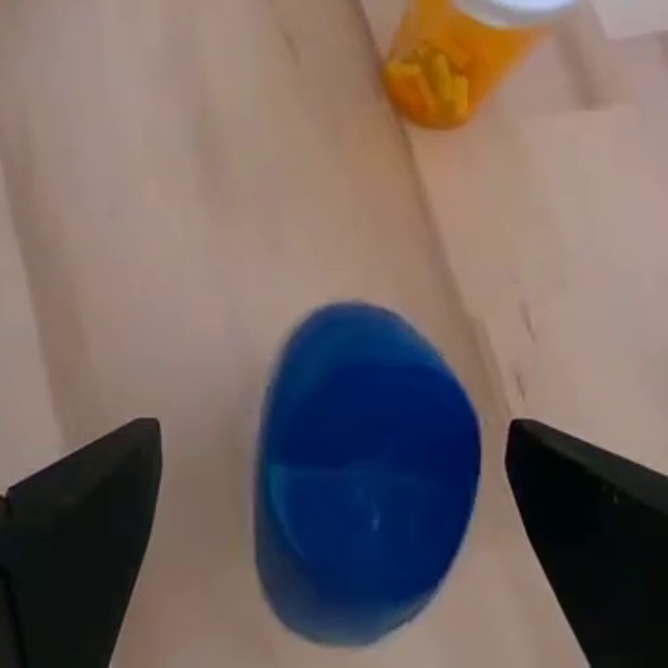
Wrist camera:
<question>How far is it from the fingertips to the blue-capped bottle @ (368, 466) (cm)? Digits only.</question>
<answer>0.7</answer>
